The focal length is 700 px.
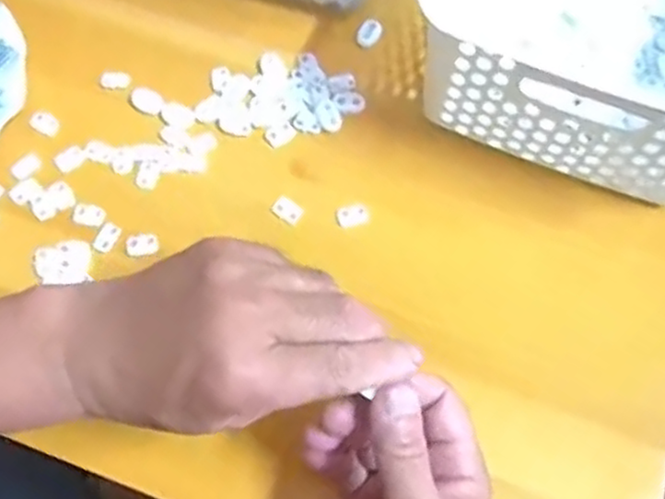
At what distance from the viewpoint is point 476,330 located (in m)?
0.421

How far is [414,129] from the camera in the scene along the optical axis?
0.465 meters

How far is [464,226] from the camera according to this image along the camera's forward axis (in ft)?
1.456

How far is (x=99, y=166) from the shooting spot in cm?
44.9

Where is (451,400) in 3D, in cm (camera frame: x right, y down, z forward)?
(5.5, 7.0, 32.6)

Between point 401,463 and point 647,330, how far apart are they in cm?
19.8

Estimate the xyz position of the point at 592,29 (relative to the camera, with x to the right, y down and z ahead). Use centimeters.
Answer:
(18.0, -15.2, 48.9)

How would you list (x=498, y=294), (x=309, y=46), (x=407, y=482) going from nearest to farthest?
1. (x=407, y=482)
2. (x=498, y=294)
3. (x=309, y=46)

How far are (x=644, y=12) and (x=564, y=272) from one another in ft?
0.683

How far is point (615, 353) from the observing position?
1.335ft

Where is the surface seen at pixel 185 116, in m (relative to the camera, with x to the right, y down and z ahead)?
(-0.098, -0.089, 0.464)

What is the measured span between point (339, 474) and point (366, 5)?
32.6cm

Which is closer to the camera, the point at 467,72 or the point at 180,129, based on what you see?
the point at 467,72

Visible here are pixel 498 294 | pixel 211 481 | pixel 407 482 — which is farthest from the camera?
pixel 498 294

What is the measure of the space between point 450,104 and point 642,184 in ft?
0.409

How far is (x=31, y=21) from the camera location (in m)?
0.491

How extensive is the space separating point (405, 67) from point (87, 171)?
22.5 centimetres

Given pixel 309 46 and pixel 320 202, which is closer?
pixel 320 202

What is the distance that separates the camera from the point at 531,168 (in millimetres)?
457

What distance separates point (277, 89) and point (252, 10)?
3.11 inches

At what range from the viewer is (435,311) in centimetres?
42.5

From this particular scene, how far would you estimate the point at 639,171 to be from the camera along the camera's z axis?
41.2 centimetres

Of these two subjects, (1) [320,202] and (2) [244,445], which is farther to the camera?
(1) [320,202]
